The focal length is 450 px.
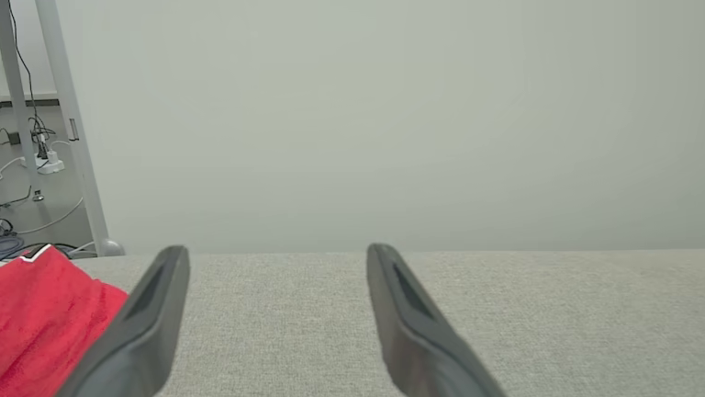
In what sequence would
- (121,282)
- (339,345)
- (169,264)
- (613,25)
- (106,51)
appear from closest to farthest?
(169,264), (339,345), (121,282), (106,51), (613,25)

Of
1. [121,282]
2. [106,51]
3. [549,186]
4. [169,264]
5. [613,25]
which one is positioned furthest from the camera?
[549,186]

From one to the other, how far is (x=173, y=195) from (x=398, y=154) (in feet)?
1.166

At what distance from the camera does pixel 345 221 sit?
73.2cm

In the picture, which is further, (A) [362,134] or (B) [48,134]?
(B) [48,134]

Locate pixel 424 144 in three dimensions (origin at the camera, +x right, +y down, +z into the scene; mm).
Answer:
(100, -77, 692)

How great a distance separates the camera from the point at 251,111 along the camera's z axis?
640 mm

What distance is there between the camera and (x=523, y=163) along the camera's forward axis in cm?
72.1

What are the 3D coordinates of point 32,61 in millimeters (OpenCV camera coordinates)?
(-1861, -828, 2347)

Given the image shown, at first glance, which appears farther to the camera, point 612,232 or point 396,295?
point 612,232

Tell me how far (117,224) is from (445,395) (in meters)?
0.744

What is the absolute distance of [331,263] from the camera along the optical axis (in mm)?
467

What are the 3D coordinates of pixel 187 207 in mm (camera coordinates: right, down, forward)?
(-266, 12, 693)

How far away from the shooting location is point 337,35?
0.612 meters

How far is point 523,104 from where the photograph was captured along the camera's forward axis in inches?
26.89

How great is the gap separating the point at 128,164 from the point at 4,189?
4.218 ft

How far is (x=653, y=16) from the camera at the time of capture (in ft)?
2.140

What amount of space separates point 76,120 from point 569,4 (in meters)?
0.688

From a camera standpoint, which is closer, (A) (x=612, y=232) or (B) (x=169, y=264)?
(B) (x=169, y=264)

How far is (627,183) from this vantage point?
2.474 feet

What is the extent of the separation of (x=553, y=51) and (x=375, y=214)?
31.9 cm

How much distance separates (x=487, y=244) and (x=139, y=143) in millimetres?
575

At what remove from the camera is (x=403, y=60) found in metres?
0.637
